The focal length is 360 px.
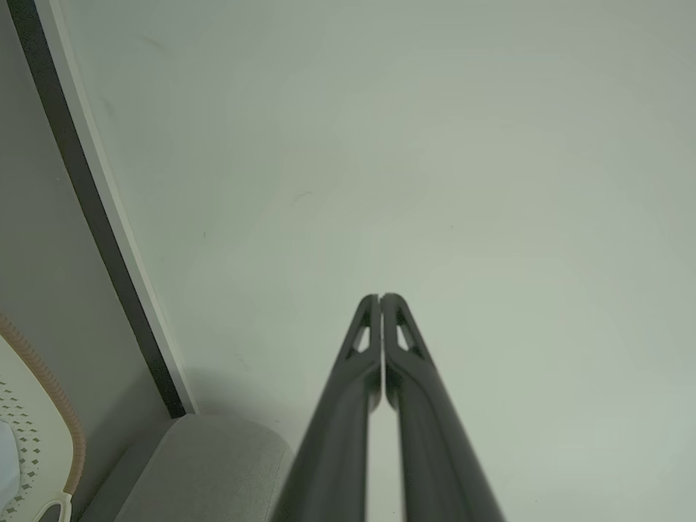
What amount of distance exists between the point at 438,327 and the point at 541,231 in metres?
0.250

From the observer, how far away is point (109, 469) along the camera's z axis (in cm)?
65.3

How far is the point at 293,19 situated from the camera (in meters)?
0.476

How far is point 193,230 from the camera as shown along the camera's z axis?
0.628 meters

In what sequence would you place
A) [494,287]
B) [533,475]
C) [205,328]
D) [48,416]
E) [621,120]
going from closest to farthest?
[48,416], [621,120], [494,287], [205,328], [533,475]

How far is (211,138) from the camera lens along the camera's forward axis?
0.555 m

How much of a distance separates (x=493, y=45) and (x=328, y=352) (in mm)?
584

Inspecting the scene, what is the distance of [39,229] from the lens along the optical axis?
0.535m

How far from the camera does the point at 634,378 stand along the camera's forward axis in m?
0.669

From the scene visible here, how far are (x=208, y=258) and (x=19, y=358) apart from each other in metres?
0.322

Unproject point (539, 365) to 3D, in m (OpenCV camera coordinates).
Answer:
(0.386, 0.210, 0.685)

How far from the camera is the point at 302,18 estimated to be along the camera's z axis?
18.69 inches

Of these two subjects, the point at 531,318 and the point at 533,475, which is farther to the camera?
the point at 533,475

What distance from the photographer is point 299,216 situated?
0.597m

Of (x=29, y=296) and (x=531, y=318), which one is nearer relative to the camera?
(x=29, y=296)

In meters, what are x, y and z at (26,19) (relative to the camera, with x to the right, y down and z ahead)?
(-0.432, -0.325, 0.490)

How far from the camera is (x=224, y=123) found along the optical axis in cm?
54.3

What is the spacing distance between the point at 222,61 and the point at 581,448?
41.35 inches

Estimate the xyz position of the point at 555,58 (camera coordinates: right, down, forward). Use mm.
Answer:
(278, -273, 463)

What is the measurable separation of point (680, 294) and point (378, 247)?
1.811 feet

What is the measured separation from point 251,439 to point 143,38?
2.240 ft

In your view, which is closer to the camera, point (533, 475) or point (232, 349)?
point (232, 349)

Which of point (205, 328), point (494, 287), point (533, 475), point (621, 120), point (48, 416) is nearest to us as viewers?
point (48, 416)
